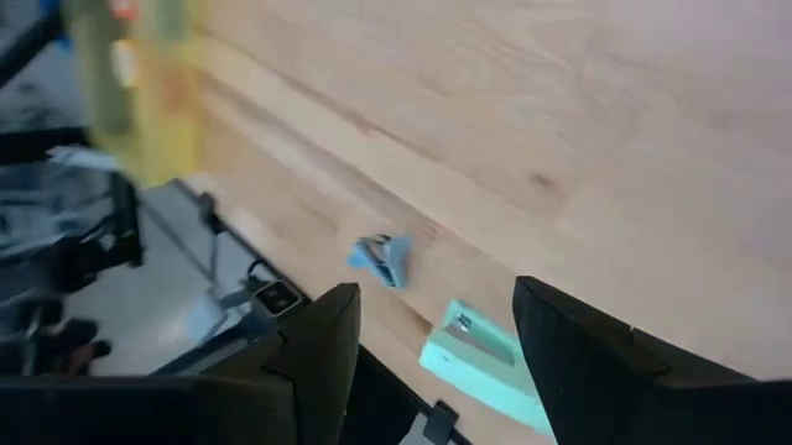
1. Does the mint-green stapler near x=472, y=354 lie left or right of the jaws?
1: right
2: left
1
2. The mint-green stapler near x=472, y=354 — depth?
1: 5.4 in
2: 11.5 in
3: 24.9 in
4: 53.6 in
2
3. I want to point straight at the mint-green stapler near x=472, y=354. In my camera view, up or down?
1: down
2: up
1
